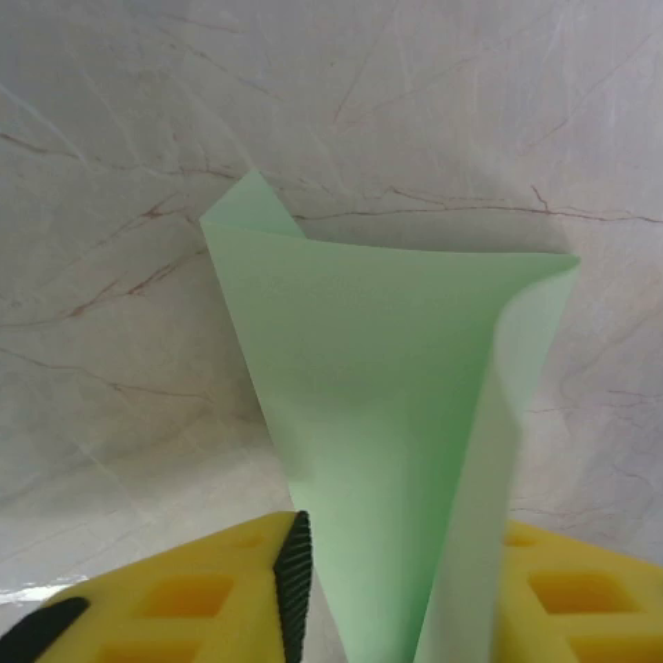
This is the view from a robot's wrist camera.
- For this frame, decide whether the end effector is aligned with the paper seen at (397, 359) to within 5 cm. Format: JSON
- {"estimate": true}
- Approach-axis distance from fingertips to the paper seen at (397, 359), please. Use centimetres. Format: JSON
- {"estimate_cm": 2.5}
